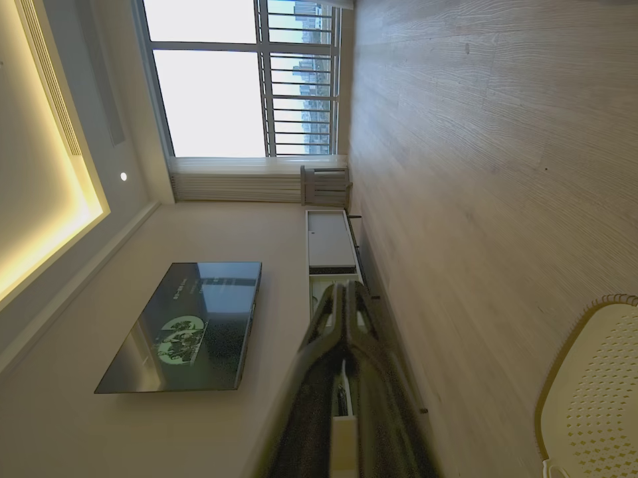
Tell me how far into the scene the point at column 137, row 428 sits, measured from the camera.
5.7 feet.
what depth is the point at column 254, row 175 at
13.1 feet.
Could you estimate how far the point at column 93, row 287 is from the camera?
9.2 feet.
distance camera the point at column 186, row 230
11.8 feet.
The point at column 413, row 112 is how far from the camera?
5.0 feet.
